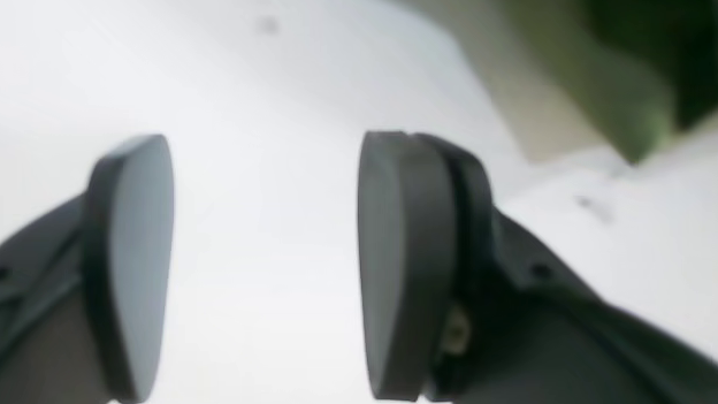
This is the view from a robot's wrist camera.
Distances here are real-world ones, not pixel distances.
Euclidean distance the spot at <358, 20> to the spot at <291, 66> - 2.4 centimeters
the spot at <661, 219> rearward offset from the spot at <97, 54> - 4.5 centimeters
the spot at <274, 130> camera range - 17.7 centimeters
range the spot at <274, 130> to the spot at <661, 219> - 12.4 centimeters
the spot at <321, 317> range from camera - 17.6 centimeters
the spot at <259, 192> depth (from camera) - 17.4 centimeters
